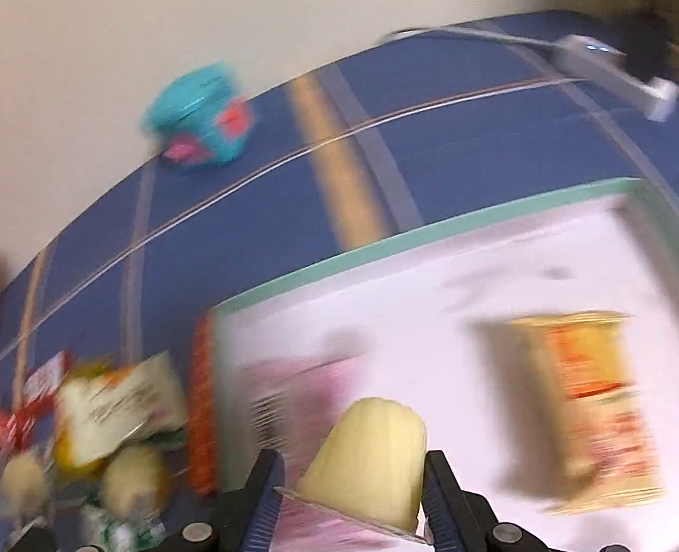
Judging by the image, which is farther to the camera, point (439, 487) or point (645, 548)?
point (645, 548)

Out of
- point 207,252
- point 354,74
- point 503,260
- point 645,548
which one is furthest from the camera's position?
point 354,74

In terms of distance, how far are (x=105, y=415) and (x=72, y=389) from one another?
0.134ft

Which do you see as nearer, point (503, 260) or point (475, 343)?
point (475, 343)

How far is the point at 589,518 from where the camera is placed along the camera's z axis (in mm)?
137

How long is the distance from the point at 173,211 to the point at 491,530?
1.264 ft

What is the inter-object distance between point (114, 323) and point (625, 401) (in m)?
0.391

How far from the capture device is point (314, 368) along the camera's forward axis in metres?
0.201

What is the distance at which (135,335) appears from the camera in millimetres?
302

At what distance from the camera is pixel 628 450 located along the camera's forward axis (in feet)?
0.401

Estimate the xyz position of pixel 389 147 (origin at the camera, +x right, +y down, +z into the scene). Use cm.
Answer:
(4.0, -10.8, 30.9)

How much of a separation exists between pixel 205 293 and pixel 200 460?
14.2 centimetres

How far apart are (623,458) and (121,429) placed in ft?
0.994

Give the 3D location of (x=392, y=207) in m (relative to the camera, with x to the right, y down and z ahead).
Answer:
(0.038, -0.050, 0.275)

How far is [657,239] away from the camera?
186 millimetres

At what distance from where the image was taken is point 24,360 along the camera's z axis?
1.210ft

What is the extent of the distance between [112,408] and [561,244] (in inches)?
12.92

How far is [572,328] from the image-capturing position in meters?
0.160

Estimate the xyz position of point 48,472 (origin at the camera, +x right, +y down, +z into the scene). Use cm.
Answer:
(-28.5, 17.0, 25.8)

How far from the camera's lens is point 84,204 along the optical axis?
1.542 feet

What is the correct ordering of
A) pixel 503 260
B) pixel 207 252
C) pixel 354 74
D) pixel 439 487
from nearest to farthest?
pixel 439 487 → pixel 503 260 → pixel 207 252 → pixel 354 74

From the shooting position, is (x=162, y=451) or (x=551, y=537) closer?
(x=551, y=537)

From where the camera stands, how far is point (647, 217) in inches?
7.55
